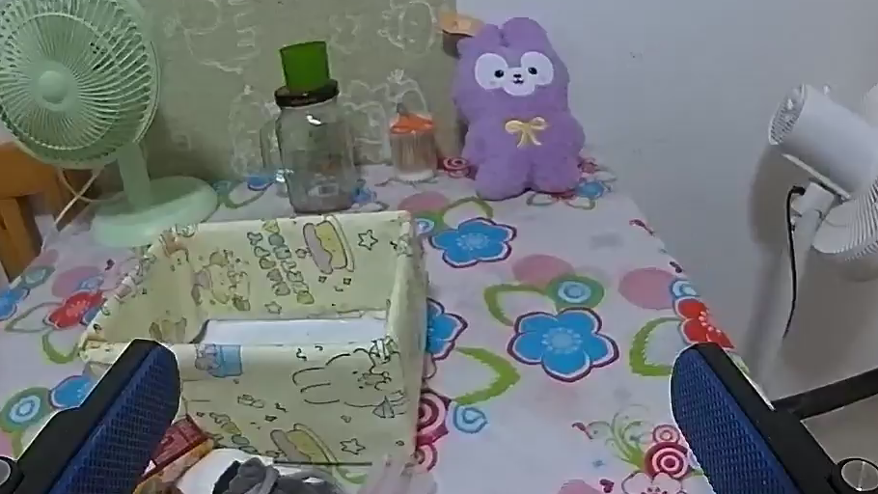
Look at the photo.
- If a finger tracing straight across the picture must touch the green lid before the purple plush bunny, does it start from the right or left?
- Left.
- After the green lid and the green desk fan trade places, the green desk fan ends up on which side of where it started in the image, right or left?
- Right.
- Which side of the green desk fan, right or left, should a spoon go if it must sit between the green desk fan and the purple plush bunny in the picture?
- Right.
